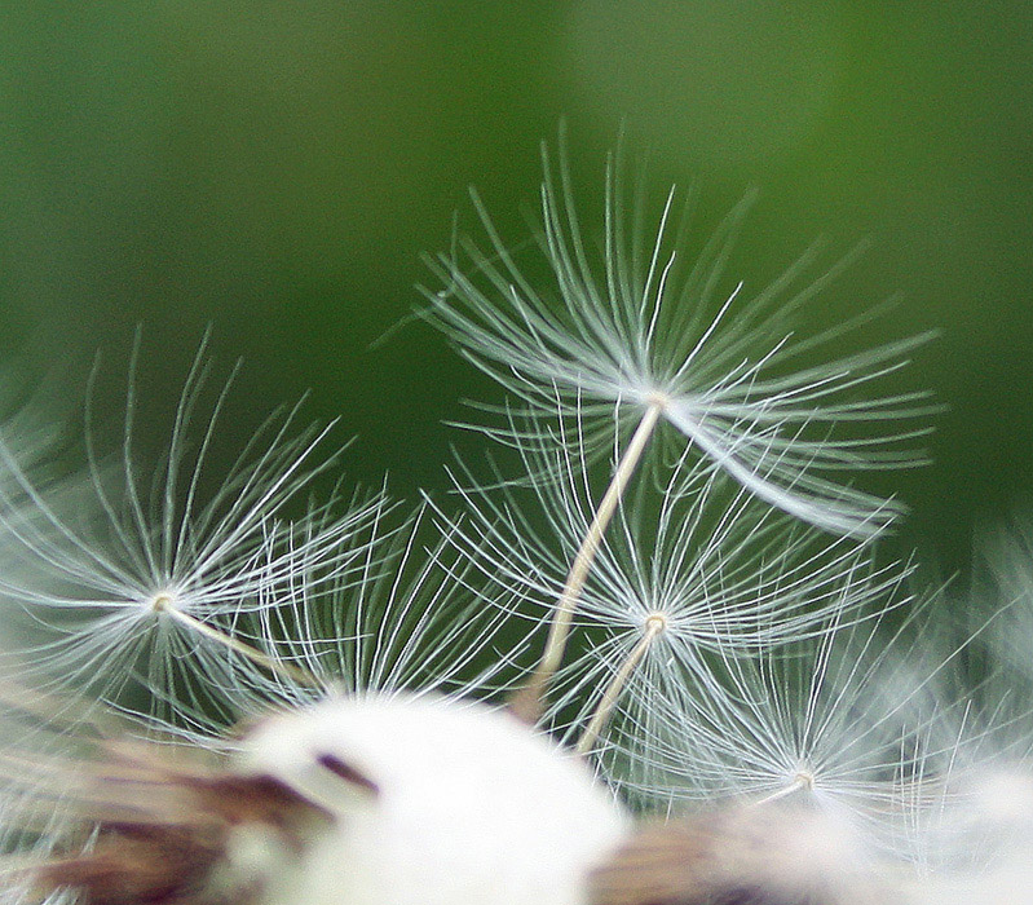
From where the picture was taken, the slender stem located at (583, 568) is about 4 centimeters away.
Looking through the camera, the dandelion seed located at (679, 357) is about 5 centimeters away.
